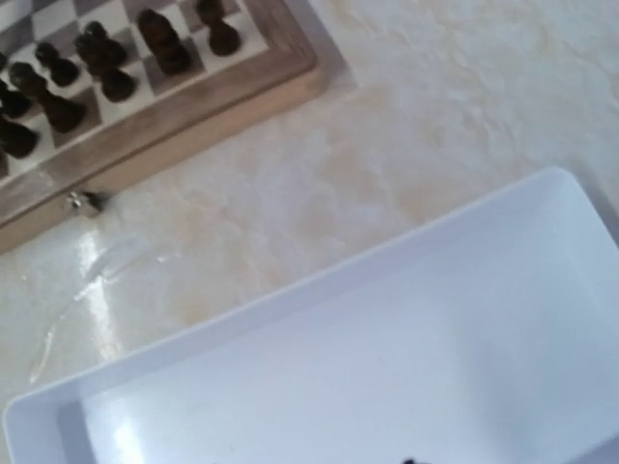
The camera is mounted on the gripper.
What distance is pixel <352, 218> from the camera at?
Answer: About 235 mm
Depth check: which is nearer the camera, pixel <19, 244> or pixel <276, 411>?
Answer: Pixel <276, 411>
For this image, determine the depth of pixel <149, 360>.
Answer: About 226 mm
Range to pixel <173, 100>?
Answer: About 244 mm
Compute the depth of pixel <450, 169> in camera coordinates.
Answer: About 235 mm
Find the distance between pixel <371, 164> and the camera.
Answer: About 242 mm
